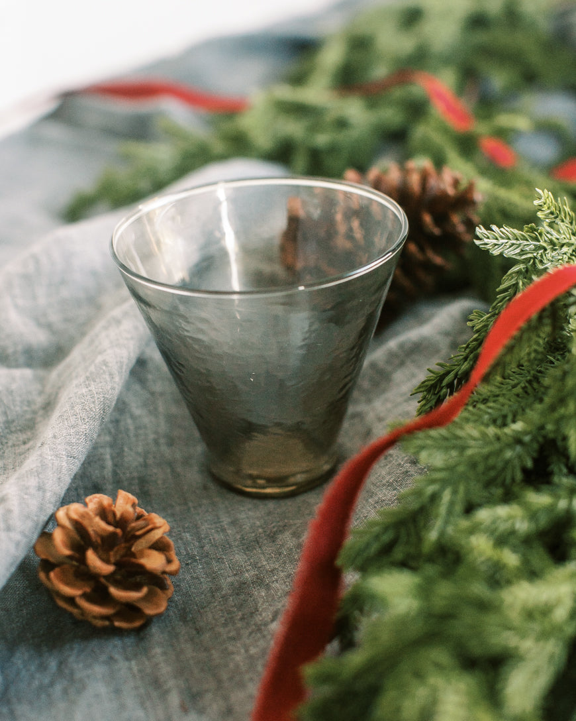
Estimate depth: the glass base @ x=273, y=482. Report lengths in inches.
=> 11.9 in.
